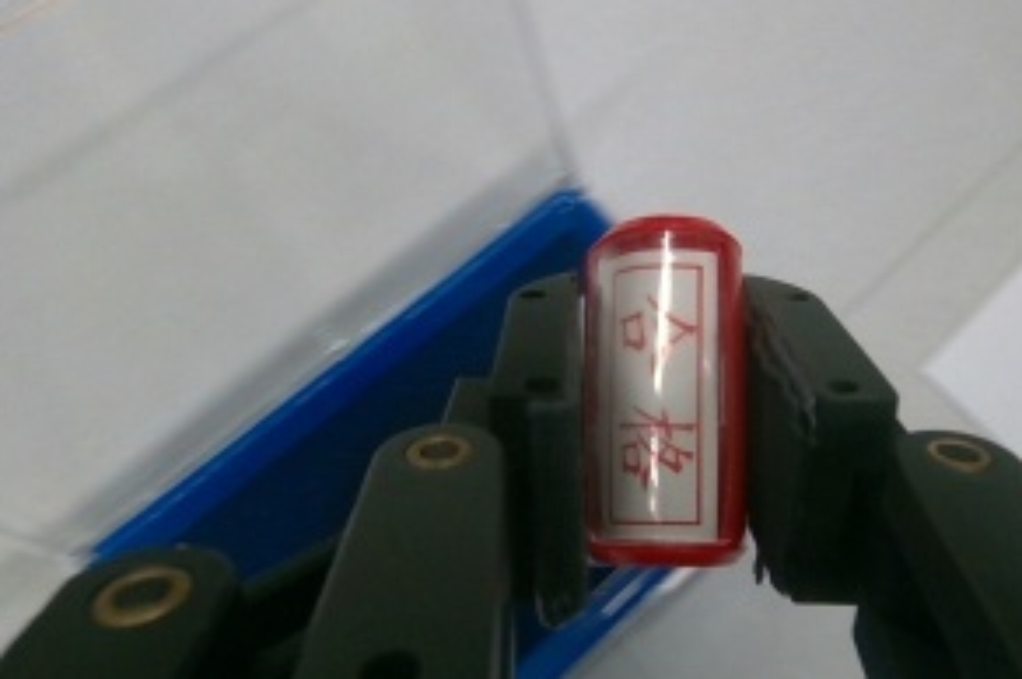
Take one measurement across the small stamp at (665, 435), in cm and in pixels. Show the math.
True size ≈ 4.7 cm
Endpoints: (665, 218), (665, 565)
Size in pixels = 565 − 218 = 347 px
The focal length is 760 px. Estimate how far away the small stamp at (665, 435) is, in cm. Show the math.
Distance = focal length × true size ÷ size in pixels = 760 × 4.7 ÷ 347 = 10.3 cm
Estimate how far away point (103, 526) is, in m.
0.17
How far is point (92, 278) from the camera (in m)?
0.18
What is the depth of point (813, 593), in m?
0.09
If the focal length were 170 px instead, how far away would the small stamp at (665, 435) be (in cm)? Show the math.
Distance = focal length × true size ÷ size in pixels = 170 × 4.7 ÷ 347 = 2.3 cm
